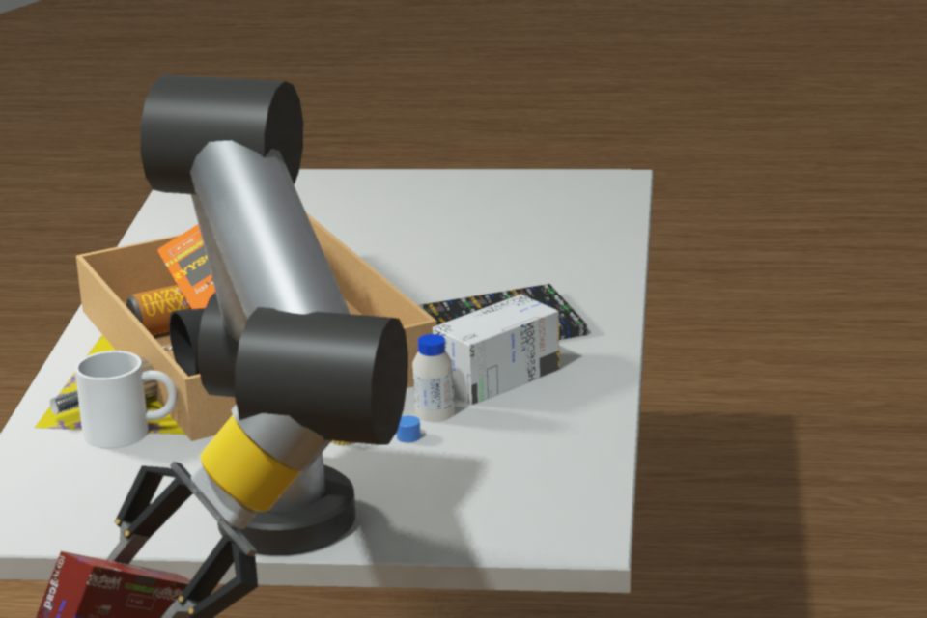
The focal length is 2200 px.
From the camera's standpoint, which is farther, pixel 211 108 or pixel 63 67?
pixel 63 67

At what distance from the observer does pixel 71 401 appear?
244.2 cm

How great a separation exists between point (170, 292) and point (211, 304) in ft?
1.713

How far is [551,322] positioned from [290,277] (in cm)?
71.4

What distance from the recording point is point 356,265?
2.669 meters

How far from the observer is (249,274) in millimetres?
1852

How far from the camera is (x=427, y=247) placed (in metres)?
2.883

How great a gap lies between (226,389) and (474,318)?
43.7 centimetres

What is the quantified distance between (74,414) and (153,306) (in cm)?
20.6

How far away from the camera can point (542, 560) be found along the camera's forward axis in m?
2.148

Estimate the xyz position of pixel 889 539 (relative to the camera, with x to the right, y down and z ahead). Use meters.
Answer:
(0.661, 0.357, 3.417)

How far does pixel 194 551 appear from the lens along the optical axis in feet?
7.178

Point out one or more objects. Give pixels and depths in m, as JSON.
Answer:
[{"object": "bottle", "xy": [433, 379], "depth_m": 2.405}, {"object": "box", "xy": [501, 347], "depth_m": 2.462}]

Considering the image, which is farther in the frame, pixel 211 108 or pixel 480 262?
pixel 480 262

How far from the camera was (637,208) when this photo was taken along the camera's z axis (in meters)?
2.983

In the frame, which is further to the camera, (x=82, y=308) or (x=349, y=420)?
(x=82, y=308)

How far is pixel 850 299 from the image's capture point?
424.3cm

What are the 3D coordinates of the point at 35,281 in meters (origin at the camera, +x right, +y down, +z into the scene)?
(-0.869, -0.056, 4.468)
